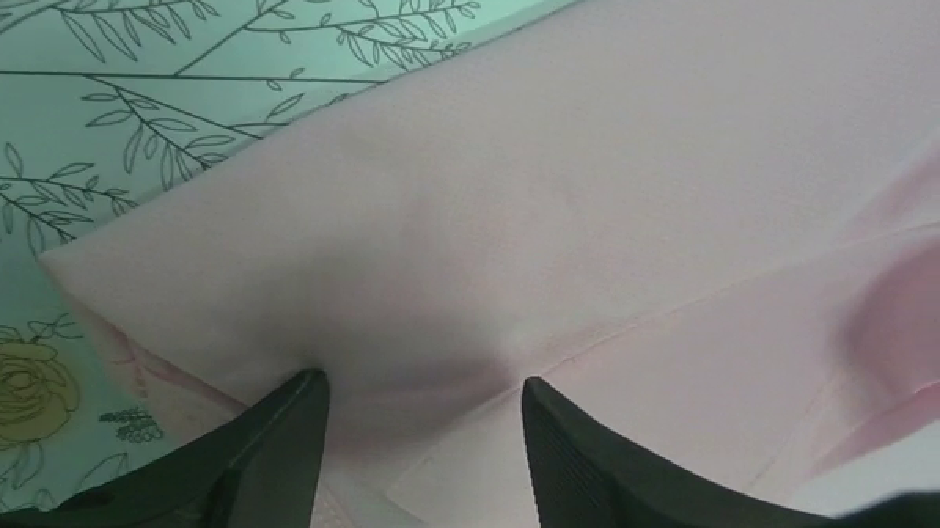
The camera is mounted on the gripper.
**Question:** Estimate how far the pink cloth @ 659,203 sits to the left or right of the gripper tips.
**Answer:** 61 millimetres right

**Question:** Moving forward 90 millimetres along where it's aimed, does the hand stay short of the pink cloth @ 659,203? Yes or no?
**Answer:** no

